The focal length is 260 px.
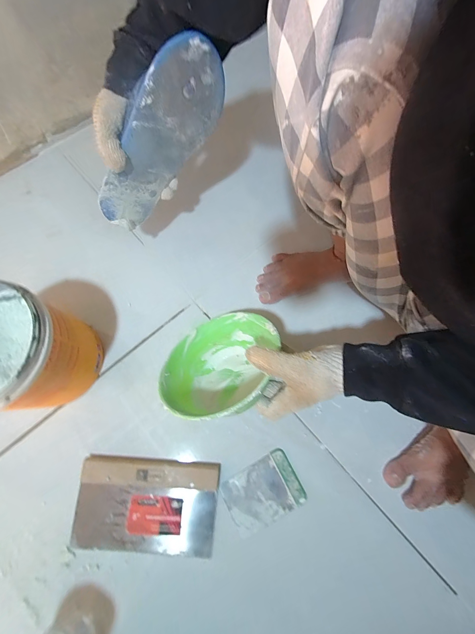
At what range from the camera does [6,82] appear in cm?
45.0

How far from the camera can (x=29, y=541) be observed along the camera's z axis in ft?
1.160

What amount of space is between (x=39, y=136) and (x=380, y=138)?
680 millimetres

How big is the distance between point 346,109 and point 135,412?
0.442m

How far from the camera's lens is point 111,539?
356 mm

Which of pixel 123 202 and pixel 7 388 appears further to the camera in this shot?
pixel 123 202

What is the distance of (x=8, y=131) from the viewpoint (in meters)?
0.500

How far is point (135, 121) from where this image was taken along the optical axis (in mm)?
313

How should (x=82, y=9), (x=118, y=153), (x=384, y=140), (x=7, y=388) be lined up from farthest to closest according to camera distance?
(x=82, y=9)
(x=118, y=153)
(x=7, y=388)
(x=384, y=140)

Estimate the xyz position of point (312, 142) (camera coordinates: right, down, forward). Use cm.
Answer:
(5.5, -12.8, 19.0)

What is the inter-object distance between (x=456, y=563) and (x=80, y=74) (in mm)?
1084

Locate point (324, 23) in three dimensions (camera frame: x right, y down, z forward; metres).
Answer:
(0.050, -0.168, 0.147)

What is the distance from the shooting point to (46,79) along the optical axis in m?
0.483

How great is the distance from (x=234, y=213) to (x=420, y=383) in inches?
17.62

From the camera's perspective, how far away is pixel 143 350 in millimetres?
441

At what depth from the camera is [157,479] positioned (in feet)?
1.227

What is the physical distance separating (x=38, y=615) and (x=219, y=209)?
678mm

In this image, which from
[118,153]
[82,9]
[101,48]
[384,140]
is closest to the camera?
[384,140]

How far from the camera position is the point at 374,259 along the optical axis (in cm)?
27.9

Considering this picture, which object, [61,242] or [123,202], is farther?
[61,242]

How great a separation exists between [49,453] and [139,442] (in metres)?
0.132

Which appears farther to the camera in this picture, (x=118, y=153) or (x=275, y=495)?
(x=275, y=495)

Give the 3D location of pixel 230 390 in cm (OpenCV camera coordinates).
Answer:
(-0.9, 10.5, 36.7)
